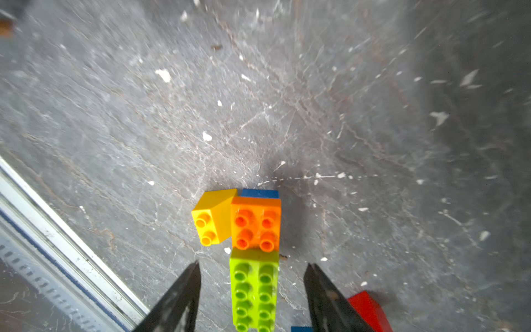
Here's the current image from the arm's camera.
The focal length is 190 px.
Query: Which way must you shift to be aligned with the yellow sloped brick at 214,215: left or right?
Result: Going by the photo, left.
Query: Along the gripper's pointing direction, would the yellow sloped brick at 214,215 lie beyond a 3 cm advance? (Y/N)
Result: Y
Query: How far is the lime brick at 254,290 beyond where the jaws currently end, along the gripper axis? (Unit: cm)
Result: Still 1.6 cm.
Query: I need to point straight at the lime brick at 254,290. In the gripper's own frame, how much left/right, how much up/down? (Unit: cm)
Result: It's 0.2 cm to the left and 3.9 cm down in the gripper's frame.
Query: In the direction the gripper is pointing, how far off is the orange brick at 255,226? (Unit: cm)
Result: 2.8 cm or so.
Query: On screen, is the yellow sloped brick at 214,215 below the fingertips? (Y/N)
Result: N.
